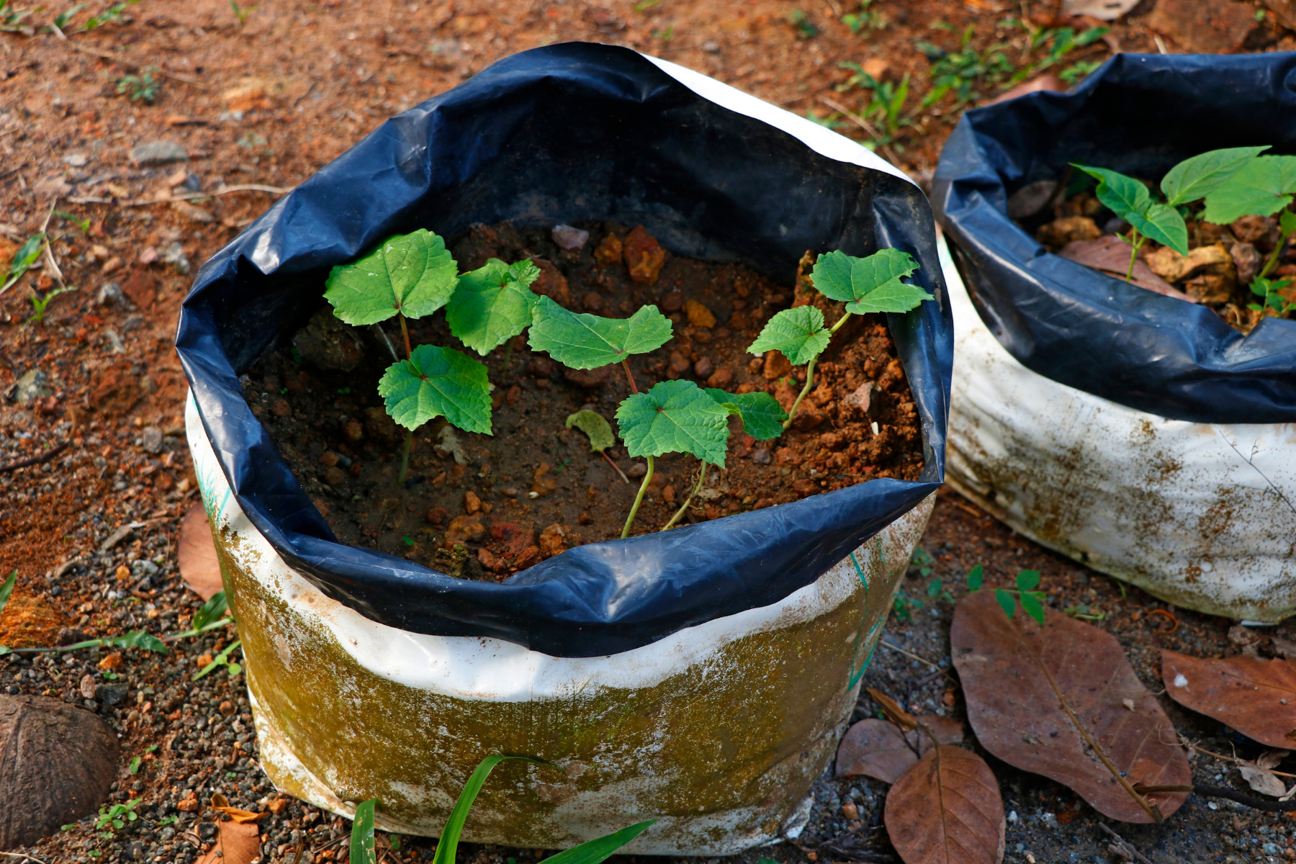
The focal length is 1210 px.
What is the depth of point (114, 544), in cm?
71.1
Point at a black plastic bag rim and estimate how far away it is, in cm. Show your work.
Pixel: (591, 556)
Endpoints: (239, 499), (949, 354)
Size in pixels = √((949 - 239)² + (499 - 354)²) = 725 px
Actual size ≈ 31.0 cm
Depth = focal length · actual size / size in pixels = 1210 · 31.0 / 725 = 51.7 cm
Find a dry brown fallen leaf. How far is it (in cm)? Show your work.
Pixel: (1067, 708)
Endpoints: (955, 614), (1181, 803)
Size in pixels = √((1181 - 955)² + (803 - 614)²) = 295 px
Actual size ≈ 16.7 cm
Depth = focal length · actual size / size in pixels = 1210 · 16.7 / 295 = 68.5 cm
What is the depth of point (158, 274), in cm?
82.6
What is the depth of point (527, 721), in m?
0.53
